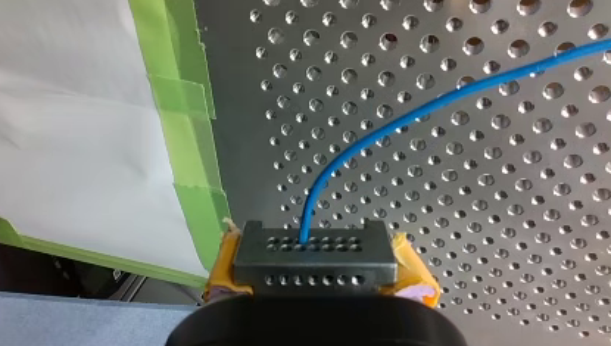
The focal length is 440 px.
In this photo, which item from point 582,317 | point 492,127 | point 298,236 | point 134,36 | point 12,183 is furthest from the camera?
point 12,183

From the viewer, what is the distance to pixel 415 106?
0.24 metres

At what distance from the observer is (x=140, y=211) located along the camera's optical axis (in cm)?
39.0

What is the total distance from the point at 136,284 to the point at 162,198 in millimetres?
747

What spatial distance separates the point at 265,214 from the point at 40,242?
0.31 metres

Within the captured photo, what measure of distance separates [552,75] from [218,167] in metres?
0.22

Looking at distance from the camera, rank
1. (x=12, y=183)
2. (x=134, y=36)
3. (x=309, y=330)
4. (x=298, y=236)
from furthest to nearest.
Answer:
(x=12, y=183), (x=134, y=36), (x=298, y=236), (x=309, y=330)

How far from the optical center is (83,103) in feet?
1.07

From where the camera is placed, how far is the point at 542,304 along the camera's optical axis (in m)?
0.31

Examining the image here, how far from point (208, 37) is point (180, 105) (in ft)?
0.19

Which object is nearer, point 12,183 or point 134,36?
point 134,36

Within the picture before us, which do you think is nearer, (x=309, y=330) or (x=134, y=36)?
(x=309, y=330)

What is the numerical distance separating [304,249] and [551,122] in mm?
181

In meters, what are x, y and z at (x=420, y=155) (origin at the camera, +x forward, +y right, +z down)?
(0.264, 0.068, -0.010)

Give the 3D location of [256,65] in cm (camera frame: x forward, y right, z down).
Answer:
(25.9, -2.8, -6.2)

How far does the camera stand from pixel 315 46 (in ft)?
0.79

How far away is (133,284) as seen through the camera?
40.08 inches

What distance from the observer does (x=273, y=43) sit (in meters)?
0.25

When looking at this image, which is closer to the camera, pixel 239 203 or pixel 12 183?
pixel 239 203

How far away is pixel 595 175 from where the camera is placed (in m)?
0.24

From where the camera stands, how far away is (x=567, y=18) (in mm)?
196

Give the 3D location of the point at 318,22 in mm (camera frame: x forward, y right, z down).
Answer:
(232, 7, -77)

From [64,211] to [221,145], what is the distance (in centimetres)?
22.3
